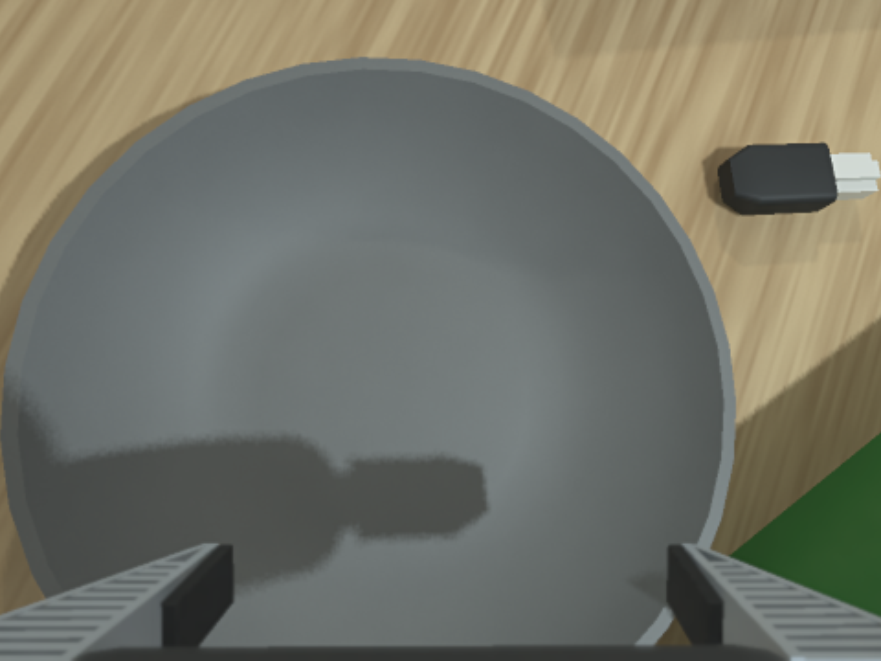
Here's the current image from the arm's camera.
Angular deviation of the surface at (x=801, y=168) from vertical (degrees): 90
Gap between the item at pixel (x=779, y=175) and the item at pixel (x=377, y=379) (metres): 0.036
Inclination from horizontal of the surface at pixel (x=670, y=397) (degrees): 46
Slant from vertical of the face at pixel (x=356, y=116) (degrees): 43
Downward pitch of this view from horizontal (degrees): 78
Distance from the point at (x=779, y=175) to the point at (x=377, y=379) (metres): 0.122
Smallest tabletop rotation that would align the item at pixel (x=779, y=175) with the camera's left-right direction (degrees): 5
